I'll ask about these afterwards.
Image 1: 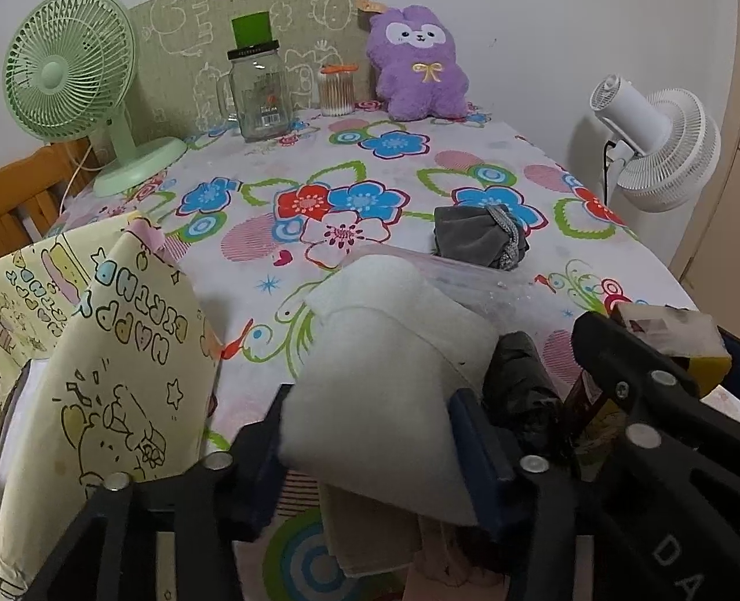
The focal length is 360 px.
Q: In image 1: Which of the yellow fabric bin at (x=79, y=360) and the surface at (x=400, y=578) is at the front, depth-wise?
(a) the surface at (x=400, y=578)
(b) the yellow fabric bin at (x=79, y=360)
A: (b) the yellow fabric bin at (x=79, y=360)
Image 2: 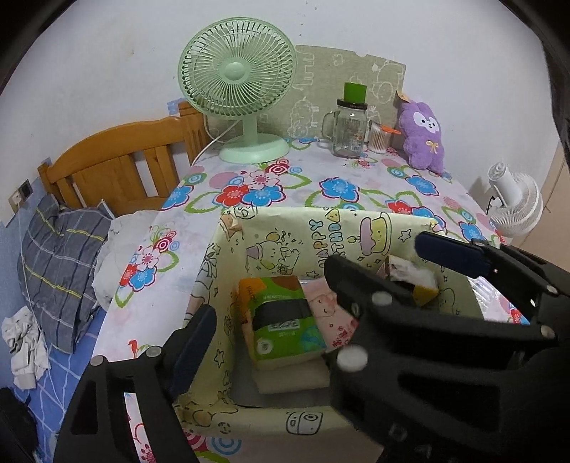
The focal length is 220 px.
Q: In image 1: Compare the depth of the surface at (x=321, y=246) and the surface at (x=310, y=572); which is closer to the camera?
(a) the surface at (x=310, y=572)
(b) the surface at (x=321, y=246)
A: (a) the surface at (x=310, y=572)
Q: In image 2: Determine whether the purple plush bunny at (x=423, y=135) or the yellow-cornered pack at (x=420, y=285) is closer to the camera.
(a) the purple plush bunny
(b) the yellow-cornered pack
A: (b) the yellow-cornered pack
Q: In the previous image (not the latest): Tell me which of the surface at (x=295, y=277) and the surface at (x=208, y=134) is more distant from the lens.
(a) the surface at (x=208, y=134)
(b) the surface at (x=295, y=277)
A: (a) the surface at (x=208, y=134)
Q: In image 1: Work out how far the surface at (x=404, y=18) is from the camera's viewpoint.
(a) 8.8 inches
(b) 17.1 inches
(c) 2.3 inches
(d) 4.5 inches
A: (b) 17.1 inches
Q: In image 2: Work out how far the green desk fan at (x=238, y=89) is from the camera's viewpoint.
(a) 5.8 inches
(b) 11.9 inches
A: (b) 11.9 inches
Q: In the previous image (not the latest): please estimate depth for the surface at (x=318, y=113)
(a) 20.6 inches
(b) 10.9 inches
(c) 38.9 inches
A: (a) 20.6 inches
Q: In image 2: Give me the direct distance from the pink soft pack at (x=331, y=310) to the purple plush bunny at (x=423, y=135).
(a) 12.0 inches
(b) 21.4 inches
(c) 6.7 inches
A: (b) 21.4 inches
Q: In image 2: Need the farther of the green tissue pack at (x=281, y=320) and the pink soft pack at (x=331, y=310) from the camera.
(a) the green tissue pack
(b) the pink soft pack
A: (b) the pink soft pack
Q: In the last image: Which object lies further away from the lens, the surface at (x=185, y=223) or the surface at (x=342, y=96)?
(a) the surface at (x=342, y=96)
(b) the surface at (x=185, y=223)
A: (a) the surface at (x=342, y=96)
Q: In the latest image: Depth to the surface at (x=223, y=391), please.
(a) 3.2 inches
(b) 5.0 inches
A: (b) 5.0 inches
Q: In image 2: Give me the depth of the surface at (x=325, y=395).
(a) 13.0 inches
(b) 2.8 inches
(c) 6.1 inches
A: (c) 6.1 inches
